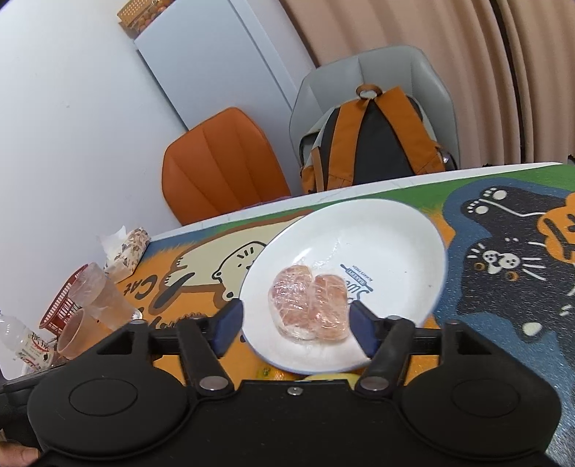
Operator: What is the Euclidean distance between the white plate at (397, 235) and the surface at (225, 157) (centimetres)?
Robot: 89.6 cm
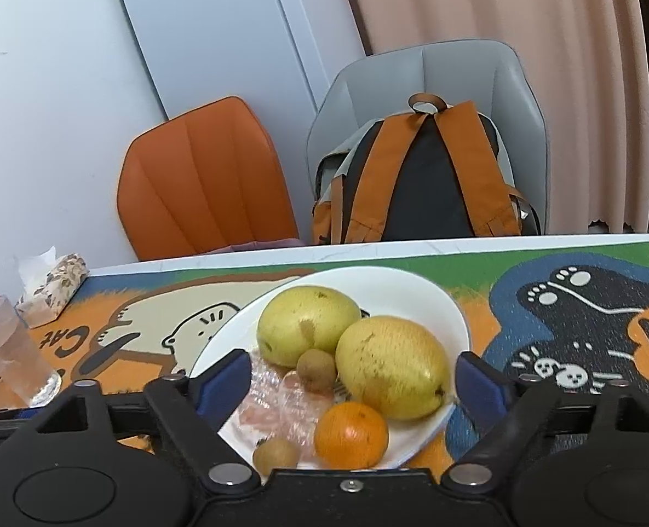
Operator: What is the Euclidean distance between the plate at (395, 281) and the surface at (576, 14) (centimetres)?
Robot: 126.4 cm
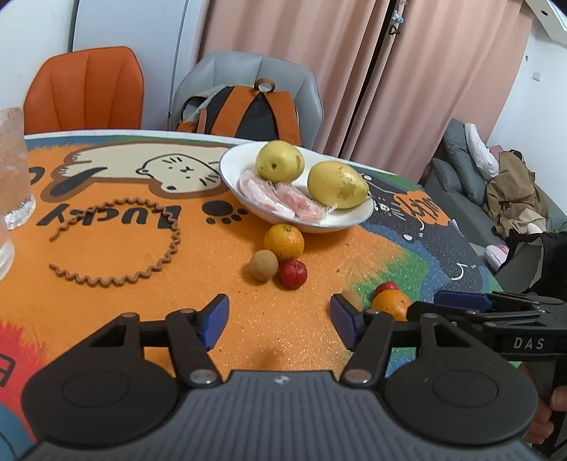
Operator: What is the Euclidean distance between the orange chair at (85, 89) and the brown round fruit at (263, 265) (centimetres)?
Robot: 99.5 cm
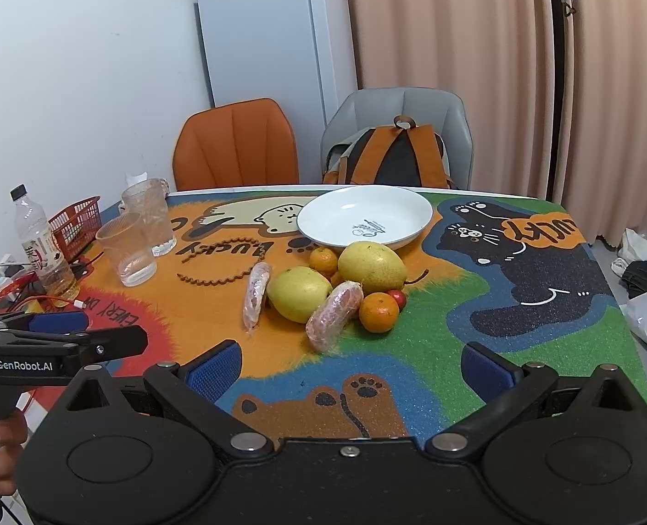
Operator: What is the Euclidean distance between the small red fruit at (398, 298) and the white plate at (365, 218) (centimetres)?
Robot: 22.7 cm
